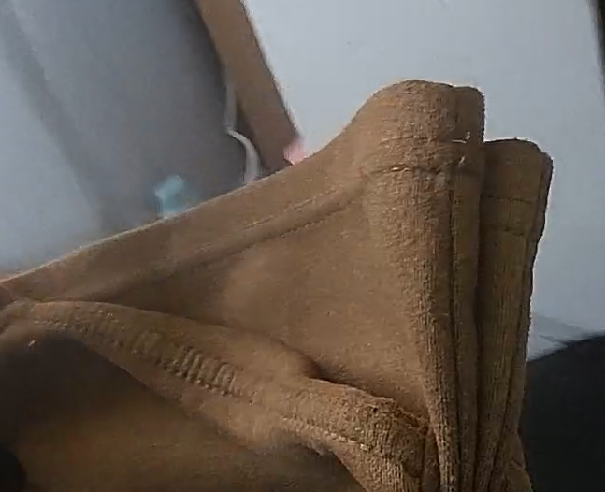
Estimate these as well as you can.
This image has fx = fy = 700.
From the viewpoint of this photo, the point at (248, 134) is 95.3 centimetres away.
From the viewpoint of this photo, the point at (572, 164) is 49.9 centimetres away.
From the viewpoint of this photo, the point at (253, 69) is 90.9 centimetres away.
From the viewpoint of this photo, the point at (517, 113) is 49.2 centimetres away.
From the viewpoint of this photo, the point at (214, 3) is 87.1 centimetres away.
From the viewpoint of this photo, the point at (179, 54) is 90.4 centimetres away.
